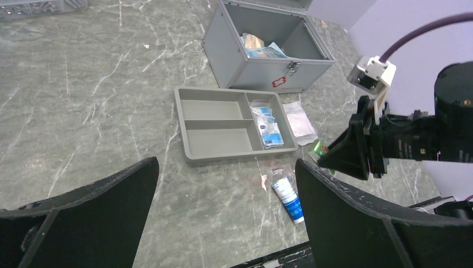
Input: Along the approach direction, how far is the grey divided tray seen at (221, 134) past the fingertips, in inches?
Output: 8.5 in
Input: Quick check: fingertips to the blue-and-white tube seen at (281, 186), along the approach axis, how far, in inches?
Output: 4.9 in
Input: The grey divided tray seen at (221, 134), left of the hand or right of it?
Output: left
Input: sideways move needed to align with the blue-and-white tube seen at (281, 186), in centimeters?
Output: right by 8.8 cm
